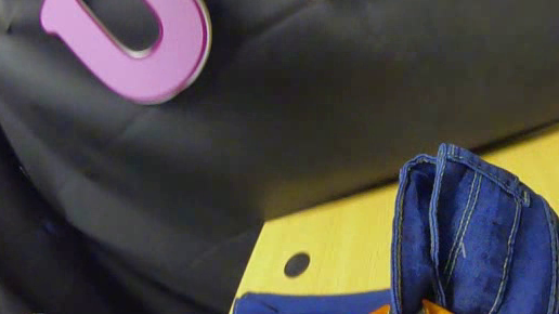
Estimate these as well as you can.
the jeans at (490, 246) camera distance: 11.5 cm
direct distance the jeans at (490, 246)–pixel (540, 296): 3.2 cm
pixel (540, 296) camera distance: 9.4 cm
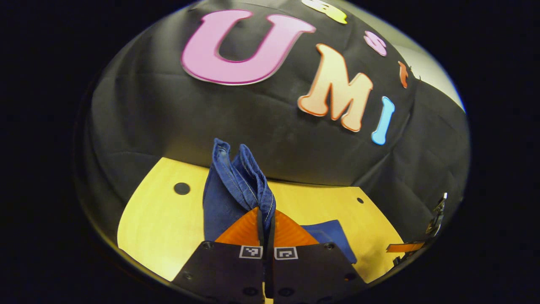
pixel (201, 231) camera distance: 24.3 cm
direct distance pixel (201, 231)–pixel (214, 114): 35.2 cm
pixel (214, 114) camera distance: 34.5 cm
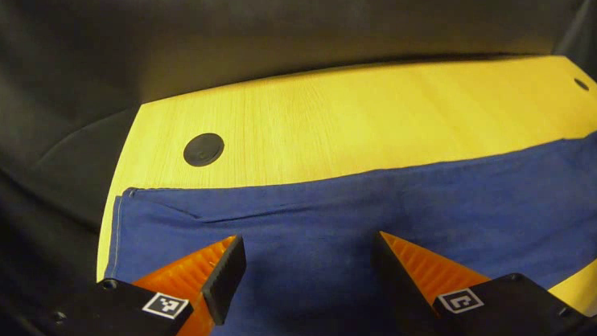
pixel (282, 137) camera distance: 30.5 cm
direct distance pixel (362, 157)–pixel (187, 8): 28.4 cm
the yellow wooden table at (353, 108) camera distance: 32.2 cm
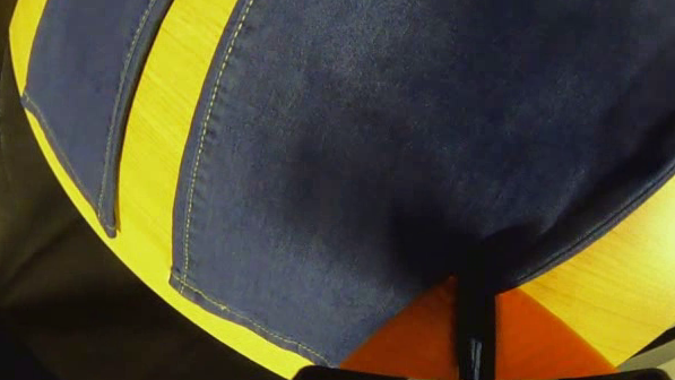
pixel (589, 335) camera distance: 13.6 cm
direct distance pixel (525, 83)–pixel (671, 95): 5.5 cm
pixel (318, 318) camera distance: 17.5 cm
